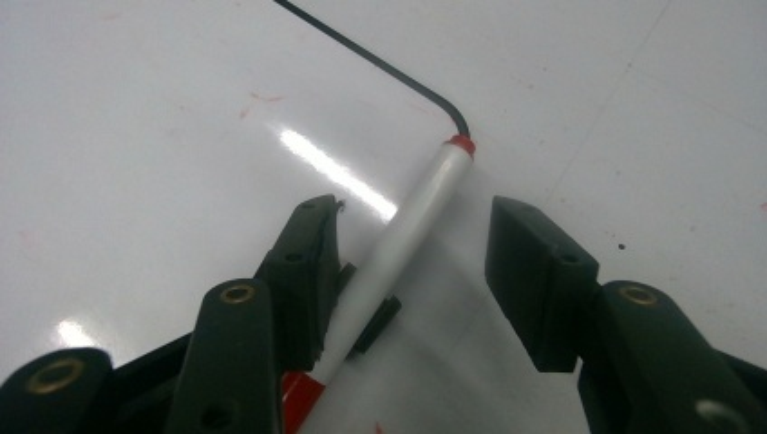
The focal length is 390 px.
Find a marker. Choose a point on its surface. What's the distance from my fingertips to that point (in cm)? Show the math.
Where the fingertips would meet: at (413, 247), depth ≈ 11.2 cm
Marker: at (368, 288), depth ≈ 10.7 cm
Forward = object depth − fingertip depth = 10.7 − 11.2 = -0.5 cm
Right of the fingertips ≈ -1.3 cm
Down from the fingertips ≈ 1.1 cm
Distance = √(forward² + right² + down²) = √((-0.5)² + (-1.3)² + 1.1²) = 1.8 cm
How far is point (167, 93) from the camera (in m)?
0.133
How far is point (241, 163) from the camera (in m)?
0.123
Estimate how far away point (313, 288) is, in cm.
7.3
